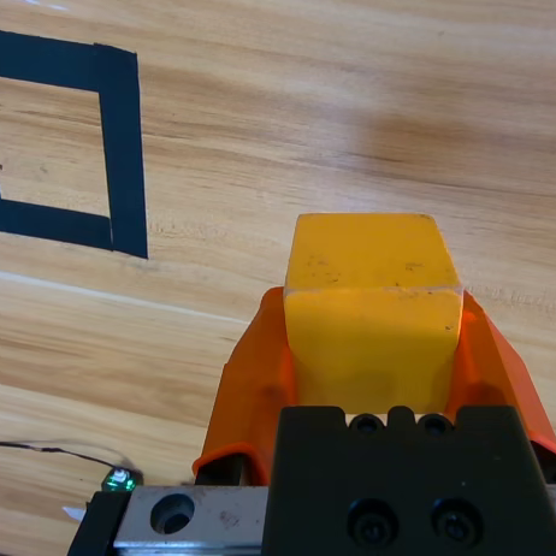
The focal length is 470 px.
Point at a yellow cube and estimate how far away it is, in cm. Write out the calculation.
Position in the image: (373, 296)
Opposite edges: (285, 312), (460, 312)
Size in the image = 460 − 285 = 175 px
Actual size ≈ 4.2 cm
Depth = focal length × actual size / size in the image = 470 × 4.2 / 175 = 11.3 cm
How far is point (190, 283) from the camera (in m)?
0.258
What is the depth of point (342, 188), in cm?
22.1
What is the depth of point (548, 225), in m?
0.216
